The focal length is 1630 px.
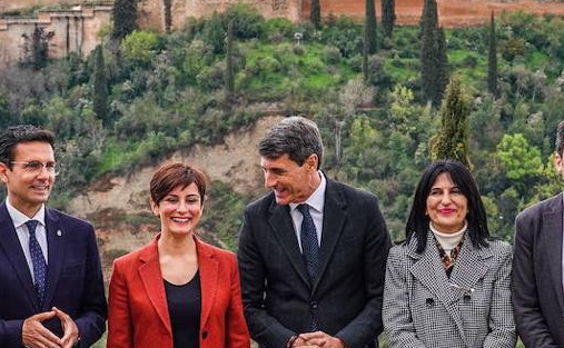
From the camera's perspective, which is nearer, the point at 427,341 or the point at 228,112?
the point at 427,341

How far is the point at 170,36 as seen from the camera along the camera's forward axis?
1662 inches

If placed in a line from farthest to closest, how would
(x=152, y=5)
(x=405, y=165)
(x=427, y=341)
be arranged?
(x=152, y=5) → (x=405, y=165) → (x=427, y=341)

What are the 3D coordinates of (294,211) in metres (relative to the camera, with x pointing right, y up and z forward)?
(0.04, -0.14, 5.89)

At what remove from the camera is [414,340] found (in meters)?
5.60

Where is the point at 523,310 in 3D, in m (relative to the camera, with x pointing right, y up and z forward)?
(0.82, -0.47, 5.57)

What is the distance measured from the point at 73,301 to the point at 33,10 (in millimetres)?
41427

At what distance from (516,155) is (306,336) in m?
28.5

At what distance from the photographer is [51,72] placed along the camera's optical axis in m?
43.2

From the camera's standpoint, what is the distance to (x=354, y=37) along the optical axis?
134 feet

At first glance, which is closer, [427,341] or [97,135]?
[427,341]

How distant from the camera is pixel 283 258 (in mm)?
5817

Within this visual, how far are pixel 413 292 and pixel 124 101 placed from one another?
35152 millimetres

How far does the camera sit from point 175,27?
4248 centimetres

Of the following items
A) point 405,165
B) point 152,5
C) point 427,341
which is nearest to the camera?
point 427,341

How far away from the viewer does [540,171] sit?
33391 mm

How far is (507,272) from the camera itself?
566cm

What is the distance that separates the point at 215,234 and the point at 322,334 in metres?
28.1

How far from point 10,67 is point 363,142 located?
11978 mm

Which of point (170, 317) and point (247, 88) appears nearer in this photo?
point (170, 317)

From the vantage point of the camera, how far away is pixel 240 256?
587 centimetres

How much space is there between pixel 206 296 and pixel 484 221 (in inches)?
39.6

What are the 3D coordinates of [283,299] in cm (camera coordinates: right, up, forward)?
(0, -45, 583)
